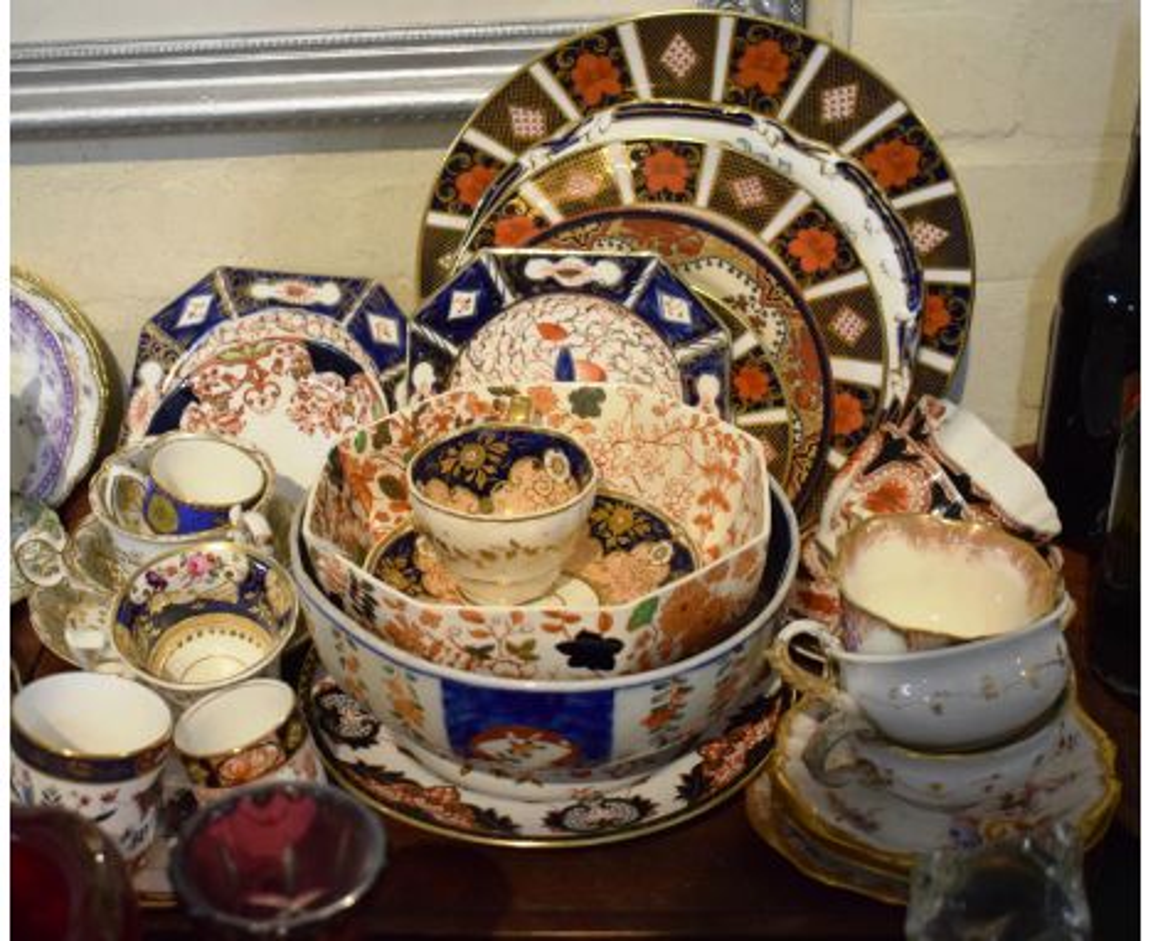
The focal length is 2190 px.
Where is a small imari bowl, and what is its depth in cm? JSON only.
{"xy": [503, 506], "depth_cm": 104.8}
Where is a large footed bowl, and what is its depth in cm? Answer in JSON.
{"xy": [553, 708], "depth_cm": 91.5}
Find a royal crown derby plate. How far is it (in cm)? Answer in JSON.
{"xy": [750, 84], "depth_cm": 111.6}
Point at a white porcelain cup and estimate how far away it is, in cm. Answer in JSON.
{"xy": [942, 683], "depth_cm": 87.9}
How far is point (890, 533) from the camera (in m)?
0.977
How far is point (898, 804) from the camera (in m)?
0.939
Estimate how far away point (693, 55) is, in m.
1.115
